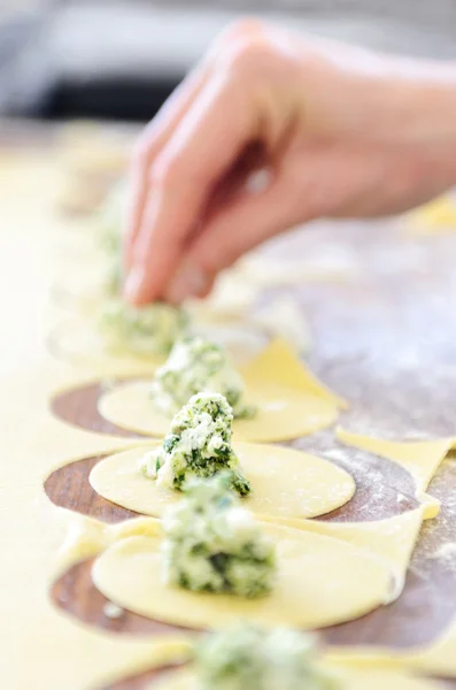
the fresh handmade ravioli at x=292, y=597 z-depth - 43.7 cm
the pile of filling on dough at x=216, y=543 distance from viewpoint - 43.2 cm
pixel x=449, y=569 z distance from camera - 45.8 cm
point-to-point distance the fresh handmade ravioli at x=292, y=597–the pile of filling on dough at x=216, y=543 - 2.6 cm
